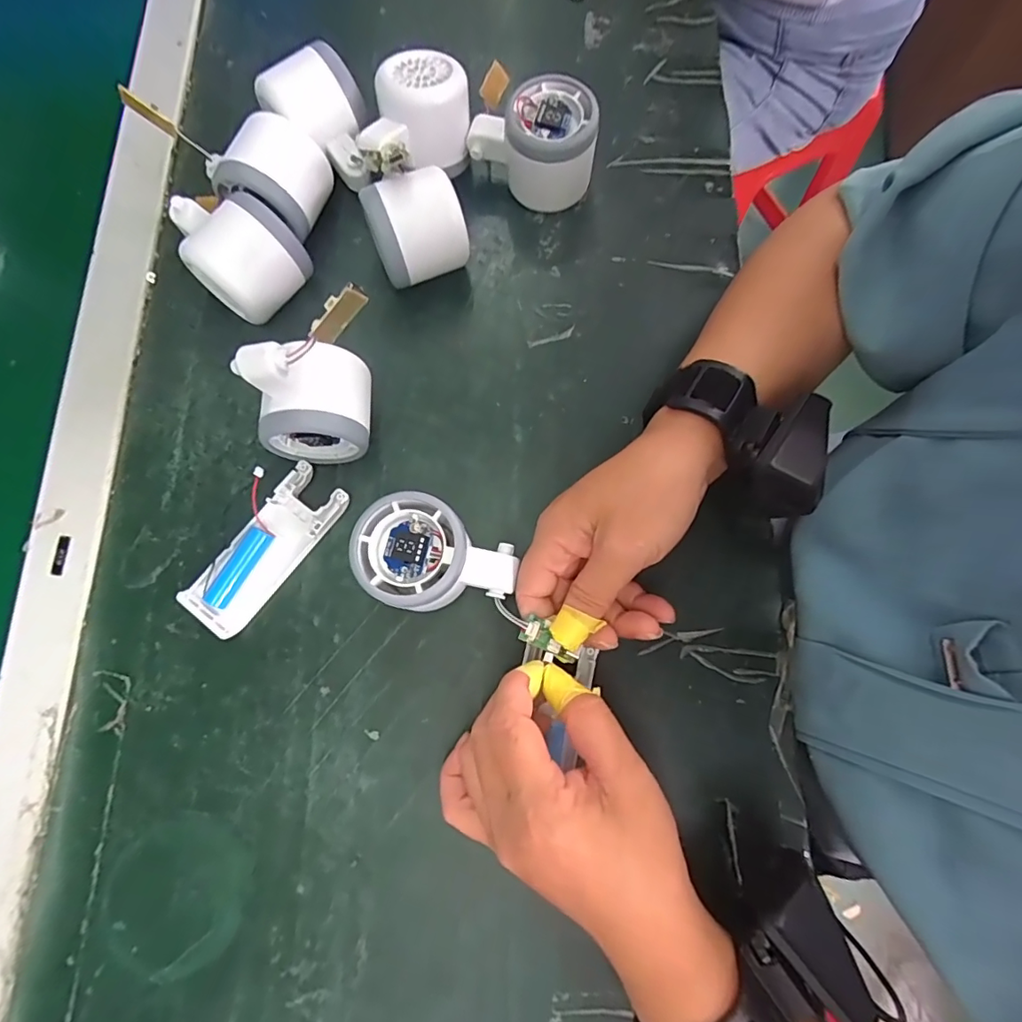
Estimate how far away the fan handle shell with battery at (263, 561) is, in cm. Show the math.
Edge pixels: (341, 489), (211, 631)
True span ≈ 11.5 cm
Span in pixels = √((341 − 211)² + (631 − 489)²) = 193 px
Focal length ≈ 510 px
Distance = focal length × true span / span in pixels = 510 × 11.5 / 193 = 30.4 cm
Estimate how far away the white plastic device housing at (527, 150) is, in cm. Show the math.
Edge pixels: (542, 74), (542, 213)
True span ≈ 9.4 cm
Span in pixels = 213 − 74 = 139 px
Distance = focal length × true span / span in pixels = 510 × 9.4 / 139 = 34.5 cm
